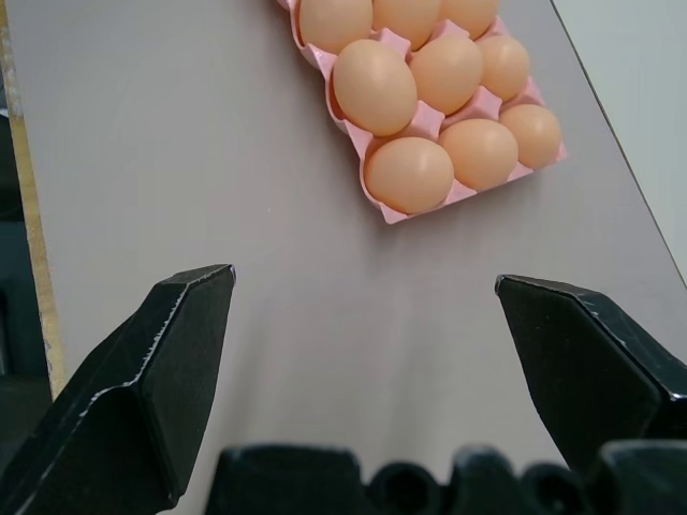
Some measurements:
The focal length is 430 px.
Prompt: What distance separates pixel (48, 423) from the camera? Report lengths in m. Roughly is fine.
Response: 0.05 m.

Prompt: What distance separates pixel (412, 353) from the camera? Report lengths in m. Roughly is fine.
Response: 0.21 m.

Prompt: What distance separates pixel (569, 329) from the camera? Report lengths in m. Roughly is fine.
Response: 0.07 m.

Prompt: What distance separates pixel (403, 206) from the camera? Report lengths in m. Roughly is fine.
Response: 0.21 m.

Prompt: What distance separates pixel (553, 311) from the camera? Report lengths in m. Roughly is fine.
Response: 0.08 m.

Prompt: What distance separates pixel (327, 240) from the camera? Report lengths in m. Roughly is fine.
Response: 0.22 m.

